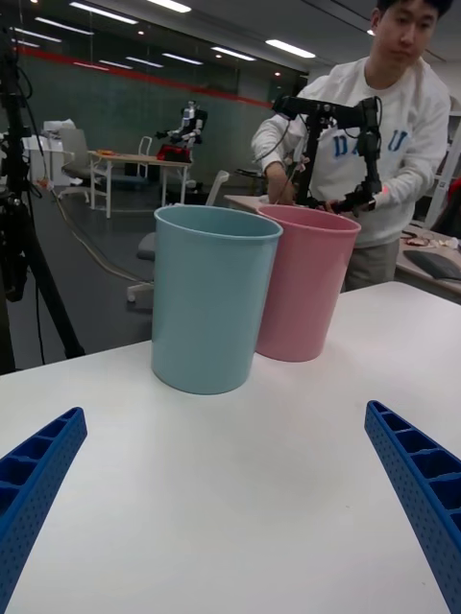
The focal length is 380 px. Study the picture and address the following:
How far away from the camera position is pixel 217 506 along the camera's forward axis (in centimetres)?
33.3

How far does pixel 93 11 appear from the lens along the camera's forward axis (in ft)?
13.81

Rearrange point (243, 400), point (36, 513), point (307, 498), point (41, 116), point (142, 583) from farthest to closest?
point (41, 116) > point (243, 400) > point (307, 498) > point (142, 583) > point (36, 513)

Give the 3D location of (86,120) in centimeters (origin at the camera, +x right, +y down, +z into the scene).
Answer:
(-175.7, -233.5, 463.0)

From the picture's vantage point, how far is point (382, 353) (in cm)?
64.1

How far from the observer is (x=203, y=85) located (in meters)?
5.10

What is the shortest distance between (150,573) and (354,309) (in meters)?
0.65

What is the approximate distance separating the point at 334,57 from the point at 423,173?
16.281ft

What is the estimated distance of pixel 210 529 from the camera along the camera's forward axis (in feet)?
1.03

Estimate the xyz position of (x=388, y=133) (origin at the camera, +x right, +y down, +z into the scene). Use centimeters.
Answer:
(43.0, -47.3, 101.0)

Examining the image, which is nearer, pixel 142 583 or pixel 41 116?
pixel 142 583

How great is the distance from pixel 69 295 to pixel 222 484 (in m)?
2.26

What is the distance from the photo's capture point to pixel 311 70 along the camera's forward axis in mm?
5265

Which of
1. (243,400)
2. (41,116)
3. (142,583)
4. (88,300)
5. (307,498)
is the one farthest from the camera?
(41,116)

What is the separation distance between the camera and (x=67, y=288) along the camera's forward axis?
2.47 m

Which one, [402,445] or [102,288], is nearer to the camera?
[402,445]

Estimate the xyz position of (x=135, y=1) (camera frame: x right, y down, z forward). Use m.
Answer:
(-1.050, -3.472, 4.214)

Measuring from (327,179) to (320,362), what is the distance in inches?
28.69

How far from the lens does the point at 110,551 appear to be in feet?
0.93

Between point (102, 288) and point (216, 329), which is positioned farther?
point (102, 288)

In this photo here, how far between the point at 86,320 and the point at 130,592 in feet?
6.62

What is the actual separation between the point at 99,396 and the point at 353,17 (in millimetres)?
5253

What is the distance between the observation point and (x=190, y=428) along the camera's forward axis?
0.41m
